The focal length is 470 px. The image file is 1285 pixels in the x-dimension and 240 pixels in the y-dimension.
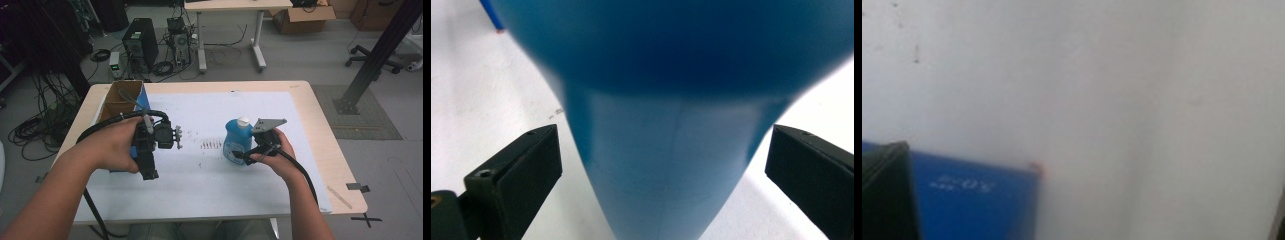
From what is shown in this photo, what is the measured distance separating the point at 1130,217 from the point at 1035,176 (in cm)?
6.3

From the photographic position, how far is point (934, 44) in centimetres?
26.7

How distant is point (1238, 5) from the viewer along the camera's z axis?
23.3 centimetres

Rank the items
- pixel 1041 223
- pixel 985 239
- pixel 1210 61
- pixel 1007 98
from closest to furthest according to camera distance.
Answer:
pixel 985 239 → pixel 1210 61 → pixel 1007 98 → pixel 1041 223

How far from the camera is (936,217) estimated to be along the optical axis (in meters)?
0.229

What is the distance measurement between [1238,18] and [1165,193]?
0.106 meters

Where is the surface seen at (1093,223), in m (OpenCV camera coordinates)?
(0.013, 0.064, 0.286)

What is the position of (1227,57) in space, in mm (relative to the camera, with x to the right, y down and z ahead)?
(81, -33, 242)

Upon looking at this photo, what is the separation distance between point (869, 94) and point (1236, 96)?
0.692 feet

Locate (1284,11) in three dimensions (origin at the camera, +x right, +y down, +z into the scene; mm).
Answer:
(105, -54, 230)

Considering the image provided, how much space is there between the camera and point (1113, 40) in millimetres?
249

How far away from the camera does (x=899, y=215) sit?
8.6cm

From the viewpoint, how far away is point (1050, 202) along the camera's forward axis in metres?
0.287

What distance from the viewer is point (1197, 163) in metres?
0.263

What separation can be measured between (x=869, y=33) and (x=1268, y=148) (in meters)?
0.232

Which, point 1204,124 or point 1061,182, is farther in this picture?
point 1061,182

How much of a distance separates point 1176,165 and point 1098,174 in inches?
1.80

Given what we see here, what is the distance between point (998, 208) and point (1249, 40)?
15.5 centimetres

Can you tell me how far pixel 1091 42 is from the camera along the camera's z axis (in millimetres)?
252

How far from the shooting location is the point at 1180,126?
258 mm

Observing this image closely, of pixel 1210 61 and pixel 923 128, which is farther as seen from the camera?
pixel 923 128

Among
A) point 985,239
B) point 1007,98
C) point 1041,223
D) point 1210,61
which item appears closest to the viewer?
point 985,239
